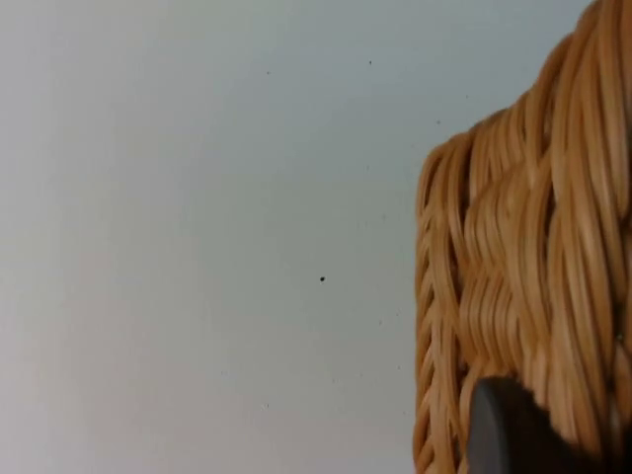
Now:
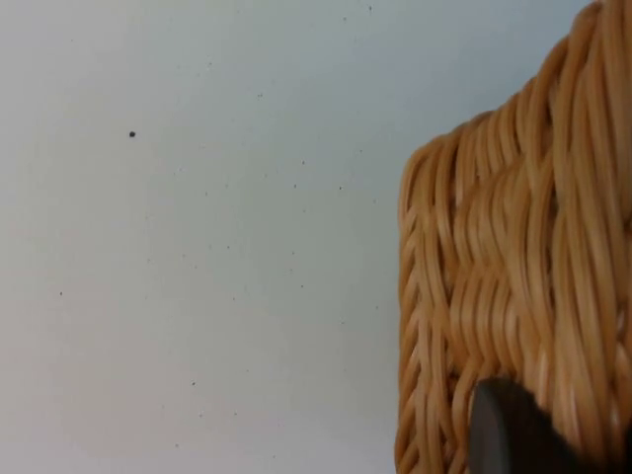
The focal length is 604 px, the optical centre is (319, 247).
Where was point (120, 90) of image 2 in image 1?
[321, 235]
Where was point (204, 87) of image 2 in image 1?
[387, 225]
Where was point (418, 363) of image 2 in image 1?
moved
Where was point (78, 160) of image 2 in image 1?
[289, 293]
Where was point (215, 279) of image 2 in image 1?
[396, 390]
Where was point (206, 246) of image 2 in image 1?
[388, 360]
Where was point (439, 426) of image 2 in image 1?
moved
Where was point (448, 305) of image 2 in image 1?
moved
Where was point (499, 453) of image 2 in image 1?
on the gripper
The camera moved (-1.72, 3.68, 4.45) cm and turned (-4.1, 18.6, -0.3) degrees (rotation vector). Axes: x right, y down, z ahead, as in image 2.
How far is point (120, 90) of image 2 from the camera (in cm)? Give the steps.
Same point in image 1: (321, 235)
Lens distortion: small
With the camera's turn undone = (321, 235) rotated by (4.1, -18.6, 0.3) degrees = (118, 189)
Parallax in y = 189 - 90 = 99 px
Pixels from centre = 189 - 247 = -58 px
Depth = (focal length * move down - pixels from centre * move ahead) / parallax = (604 * 3.68 - (-58) * 4.45) / 99 = (2222.72 - (-258.1)) / 99 = 2480.82 / 99 = 25.1 cm
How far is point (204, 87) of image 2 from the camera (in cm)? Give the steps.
Same point in image 1: (387, 225)
Lens distortion: small
With the camera's turn undone = (387, 225) rotated by (4.1, -18.6, 0.3) degrees = (189, 180)
Parallax in y = 180 - 87 = 93 px
Pixels from centre = 180 - 247 = -67 px
Depth = (focal length * move down - pixels from centre * move ahead) / parallax = (604 * 3.68 - (-67) * 4.45) / 93 = (2222.72 - (-298.15)) / 93 = 2520.87 / 93 = 27.1 cm
